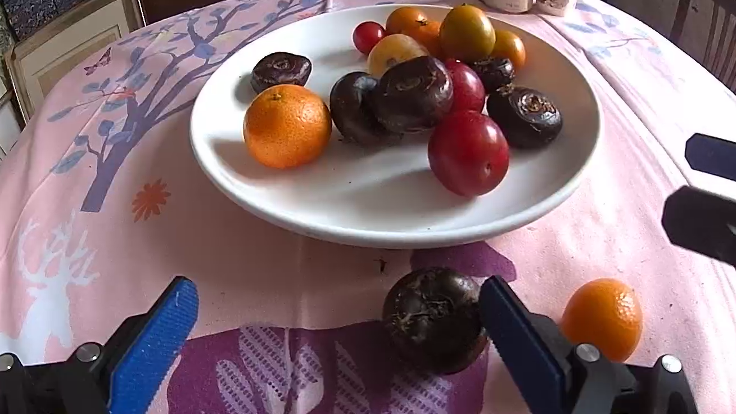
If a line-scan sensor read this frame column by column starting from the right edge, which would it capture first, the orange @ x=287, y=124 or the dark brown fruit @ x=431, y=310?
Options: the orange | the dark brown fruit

the dark brown fruit

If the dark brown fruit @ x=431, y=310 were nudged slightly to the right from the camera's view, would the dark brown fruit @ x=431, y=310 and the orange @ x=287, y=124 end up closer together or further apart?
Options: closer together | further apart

further apart

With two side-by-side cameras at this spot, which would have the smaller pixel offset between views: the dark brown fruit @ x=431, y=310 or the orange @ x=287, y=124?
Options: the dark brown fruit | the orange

the orange

